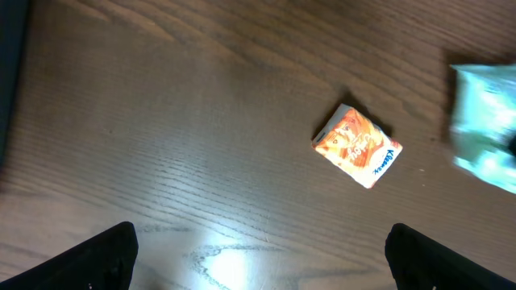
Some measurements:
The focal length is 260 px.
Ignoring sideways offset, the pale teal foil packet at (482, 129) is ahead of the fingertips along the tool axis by 0.183 meters.
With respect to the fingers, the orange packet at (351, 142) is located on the right.
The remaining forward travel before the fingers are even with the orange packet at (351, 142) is 0.153 meters.
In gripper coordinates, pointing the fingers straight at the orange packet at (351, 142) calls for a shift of 0.087 meters to the right and 0.034 meters down.
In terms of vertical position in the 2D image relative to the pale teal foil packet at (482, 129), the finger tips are further down.
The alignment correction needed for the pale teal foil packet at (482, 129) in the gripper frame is 0.234 meters to the right and 0.032 meters down.
